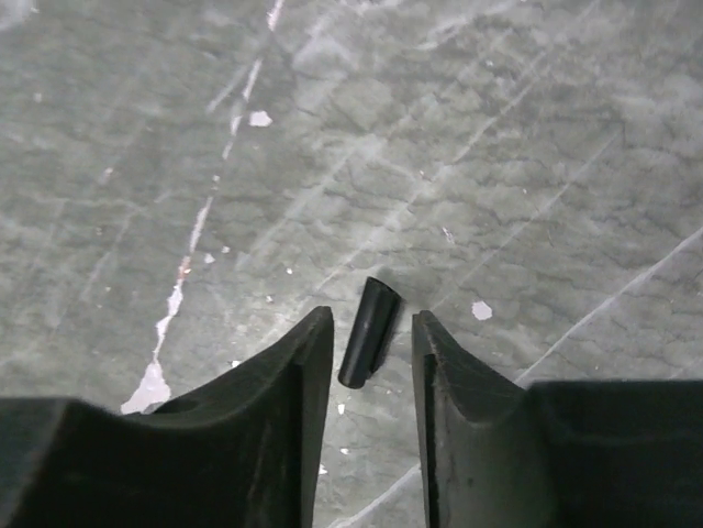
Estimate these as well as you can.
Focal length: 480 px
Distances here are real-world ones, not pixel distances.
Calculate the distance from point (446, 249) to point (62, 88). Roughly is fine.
178 mm
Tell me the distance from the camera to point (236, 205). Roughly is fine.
195 mm
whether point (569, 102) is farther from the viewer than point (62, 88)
no
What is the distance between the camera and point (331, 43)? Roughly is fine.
177 mm
